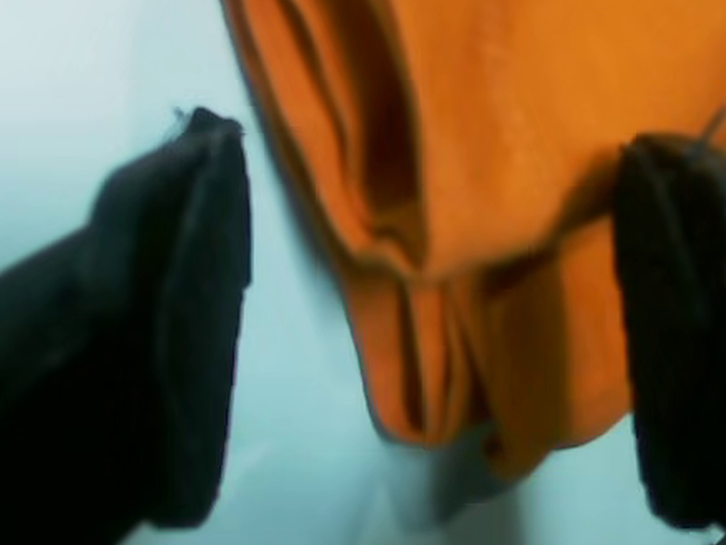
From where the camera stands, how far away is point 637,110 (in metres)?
0.124

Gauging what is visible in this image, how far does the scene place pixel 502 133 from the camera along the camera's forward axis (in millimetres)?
117

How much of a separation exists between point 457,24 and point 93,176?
0.188 ft

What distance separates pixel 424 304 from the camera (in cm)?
14.4

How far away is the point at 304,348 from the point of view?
0.153 metres

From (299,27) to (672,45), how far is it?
0.173 ft

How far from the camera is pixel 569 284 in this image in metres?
0.136

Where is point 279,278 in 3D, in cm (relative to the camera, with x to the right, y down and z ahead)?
(-1.3, 0.1, 14.9)

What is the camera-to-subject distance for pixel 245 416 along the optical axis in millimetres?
152

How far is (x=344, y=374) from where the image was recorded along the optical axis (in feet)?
0.515

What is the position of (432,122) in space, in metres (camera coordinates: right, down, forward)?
(0.009, -0.019, 0.113)

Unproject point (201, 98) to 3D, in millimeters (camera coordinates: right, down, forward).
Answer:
(-24, -26, 137)

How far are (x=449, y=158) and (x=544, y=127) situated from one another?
0.60 inches

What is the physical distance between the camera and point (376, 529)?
0.166 meters

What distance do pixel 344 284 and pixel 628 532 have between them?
8.9cm

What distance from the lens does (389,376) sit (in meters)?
0.155
